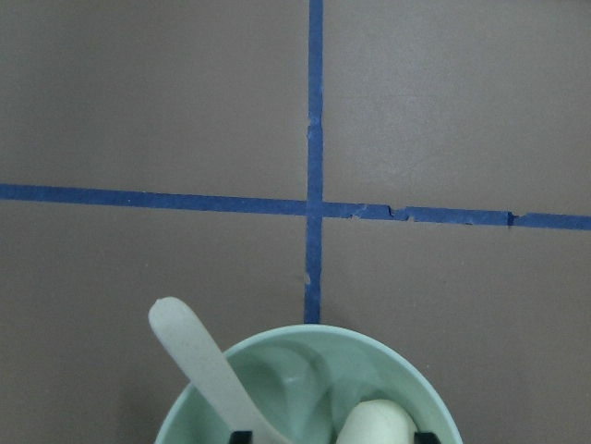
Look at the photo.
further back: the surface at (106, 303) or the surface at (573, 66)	the surface at (573, 66)
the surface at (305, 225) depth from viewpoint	0.261 m
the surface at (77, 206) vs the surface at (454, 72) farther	the surface at (454, 72)
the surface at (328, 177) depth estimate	0.271 m
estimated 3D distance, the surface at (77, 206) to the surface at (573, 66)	0.351 m
